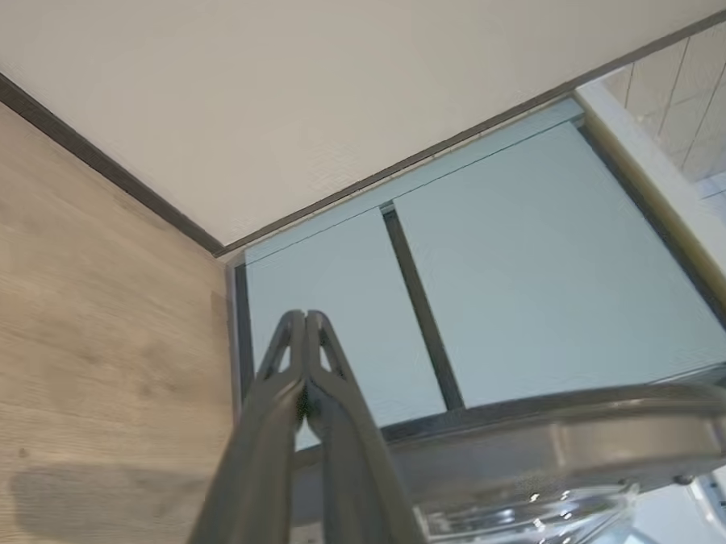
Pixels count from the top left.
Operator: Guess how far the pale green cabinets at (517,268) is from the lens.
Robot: 28.6 in
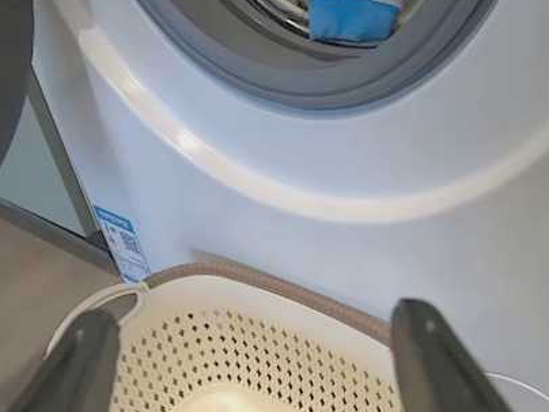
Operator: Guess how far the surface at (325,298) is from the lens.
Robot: 21.0 in
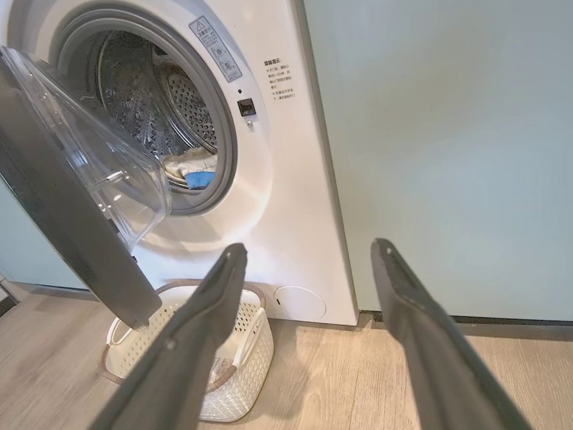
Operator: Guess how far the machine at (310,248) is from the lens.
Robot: 19.9 in
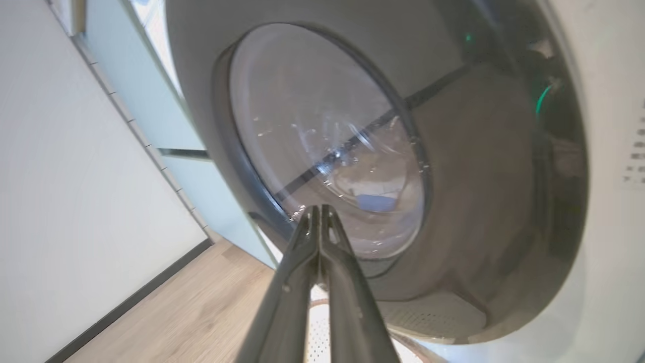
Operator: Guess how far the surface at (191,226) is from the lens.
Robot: 43.8 in
